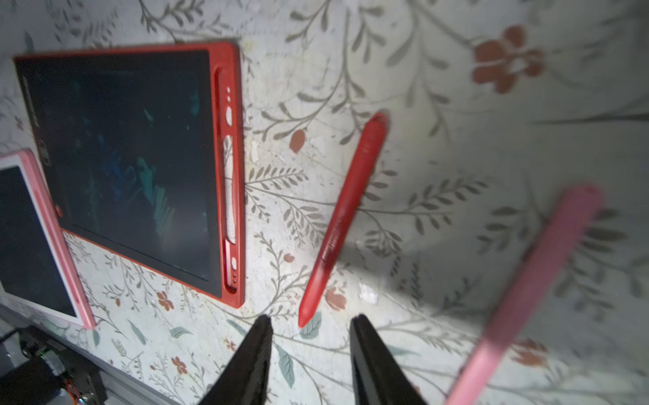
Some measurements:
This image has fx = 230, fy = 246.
TCP to the stylus, side/vertical/depth components?
Answer:
Travel 0.013 metres to the right, 0.035 metres up and 0.029 metres forward.
